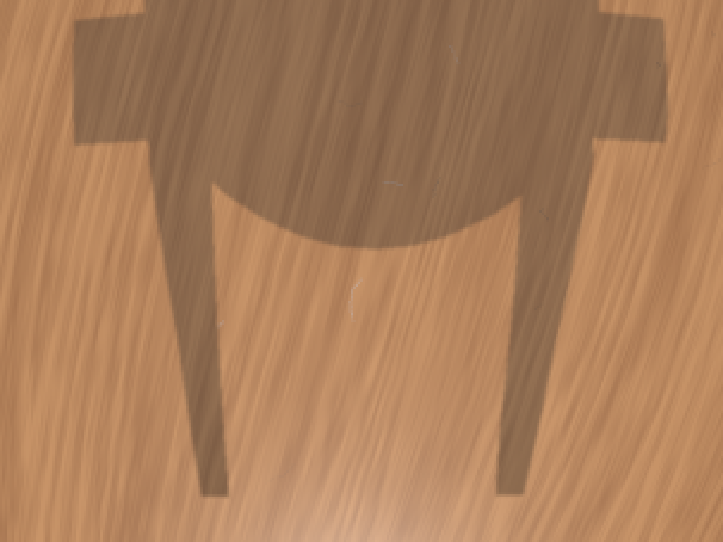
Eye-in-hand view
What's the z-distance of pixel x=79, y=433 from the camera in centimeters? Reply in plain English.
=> 13.7 centimeters from the camera.
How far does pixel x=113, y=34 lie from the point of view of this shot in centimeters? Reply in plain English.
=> It's about 12.6 centimeters away.
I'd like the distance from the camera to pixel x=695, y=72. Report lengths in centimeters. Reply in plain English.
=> Around 12.7 centimeters.
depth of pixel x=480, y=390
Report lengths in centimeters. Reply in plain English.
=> Roughly 13.6 centimeters.
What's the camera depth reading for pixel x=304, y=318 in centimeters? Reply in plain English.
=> Its depth is about 13.4 centimeters.
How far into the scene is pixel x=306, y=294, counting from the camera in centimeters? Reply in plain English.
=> The camera is 13.3 centimeters from pixel x=306, y=294.
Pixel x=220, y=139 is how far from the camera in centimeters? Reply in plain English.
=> Depth: 12.9 centimeters.
